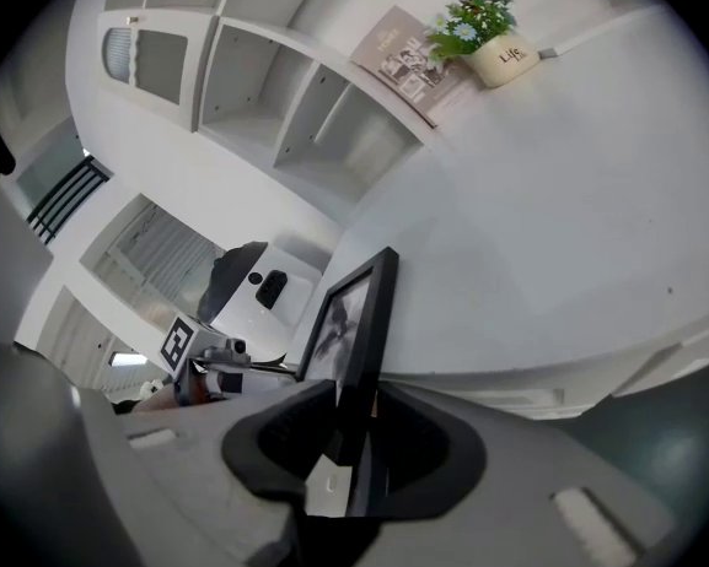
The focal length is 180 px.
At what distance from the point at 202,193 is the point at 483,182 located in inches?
51.61

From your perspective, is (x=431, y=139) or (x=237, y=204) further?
(x=237, y=204)

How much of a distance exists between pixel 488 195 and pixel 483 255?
0.060 metres

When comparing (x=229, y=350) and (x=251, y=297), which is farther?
(x=251, y=297)

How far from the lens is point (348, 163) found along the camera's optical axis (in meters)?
0.561

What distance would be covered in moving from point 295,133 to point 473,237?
458 mm

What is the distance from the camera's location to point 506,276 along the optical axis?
7.7 cm

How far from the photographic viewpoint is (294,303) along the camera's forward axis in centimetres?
72.8

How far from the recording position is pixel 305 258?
42.80 inches

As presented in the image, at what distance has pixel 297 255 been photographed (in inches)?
42.98

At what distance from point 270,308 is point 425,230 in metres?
0.653

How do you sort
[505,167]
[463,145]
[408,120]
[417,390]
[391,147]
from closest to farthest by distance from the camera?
[417,390], [505,167], [463,145], [408,120], [391,147]

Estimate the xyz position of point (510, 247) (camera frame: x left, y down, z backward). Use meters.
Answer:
(-0.085, -0.021, -0.083)

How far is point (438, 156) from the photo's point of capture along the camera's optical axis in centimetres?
23.7

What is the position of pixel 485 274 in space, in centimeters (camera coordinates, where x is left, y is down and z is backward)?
(-7.2, -0.6, -8.9)

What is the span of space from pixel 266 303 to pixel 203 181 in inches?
31.58

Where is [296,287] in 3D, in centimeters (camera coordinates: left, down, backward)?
(24.3, 1.7, -76.3)

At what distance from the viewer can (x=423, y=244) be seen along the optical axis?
153 millimetres

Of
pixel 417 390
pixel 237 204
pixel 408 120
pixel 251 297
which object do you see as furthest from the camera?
pixel 237 204

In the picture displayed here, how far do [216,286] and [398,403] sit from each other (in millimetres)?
743

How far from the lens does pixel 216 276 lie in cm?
60.8

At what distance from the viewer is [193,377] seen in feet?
0.499

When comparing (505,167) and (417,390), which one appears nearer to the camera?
(417,390)
